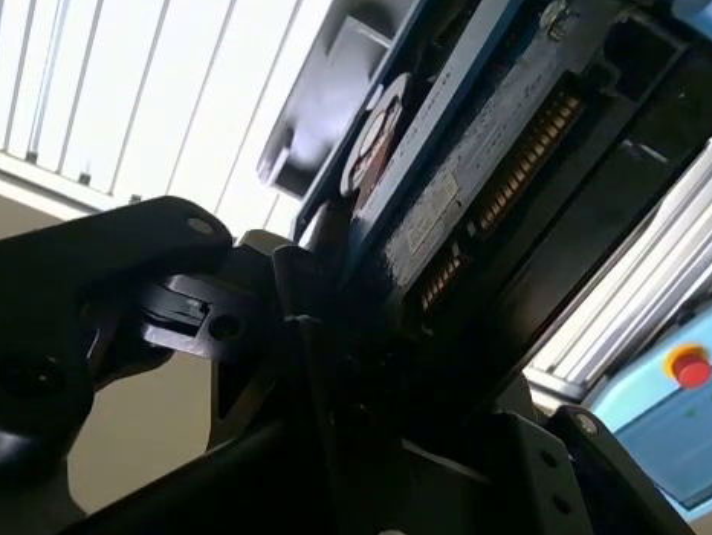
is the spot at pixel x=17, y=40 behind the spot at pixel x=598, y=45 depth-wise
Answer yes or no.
Yes
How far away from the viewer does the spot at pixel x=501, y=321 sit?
The spot at pixel x=501, y=321 sits about 4in away.
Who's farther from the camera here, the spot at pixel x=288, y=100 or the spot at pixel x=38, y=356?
That would be the spot at pixel x=288, y=100.
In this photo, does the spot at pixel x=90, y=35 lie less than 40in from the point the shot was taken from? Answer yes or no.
Yes
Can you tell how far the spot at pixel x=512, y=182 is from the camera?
Somewhere near 4in.
